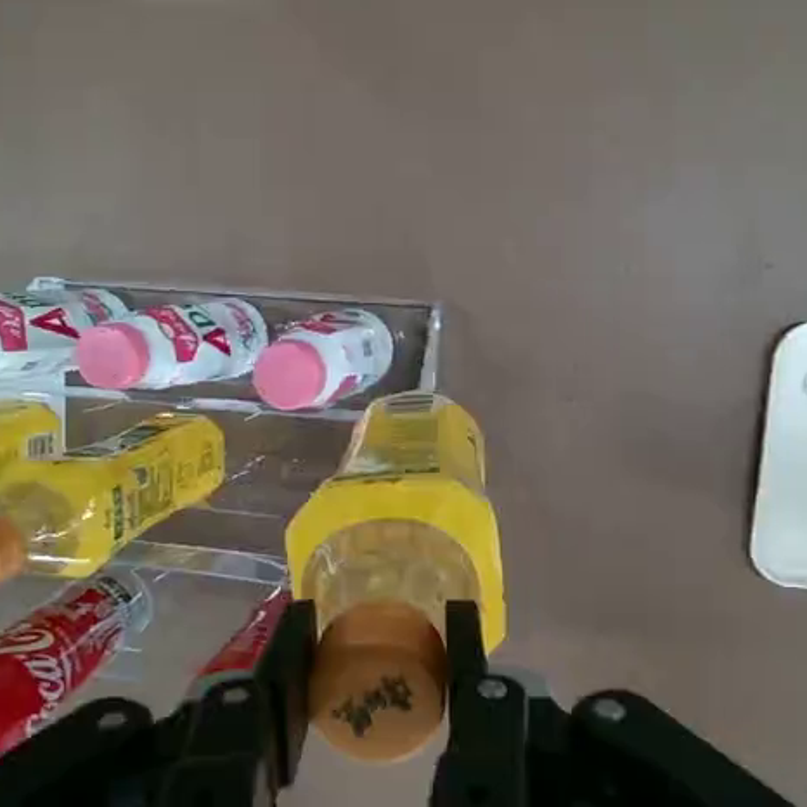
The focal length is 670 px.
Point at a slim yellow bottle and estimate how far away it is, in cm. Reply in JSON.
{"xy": [59, 520], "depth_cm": 33.4}
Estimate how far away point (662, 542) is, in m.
0.57
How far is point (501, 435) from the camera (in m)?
0.57
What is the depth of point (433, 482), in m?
0.19
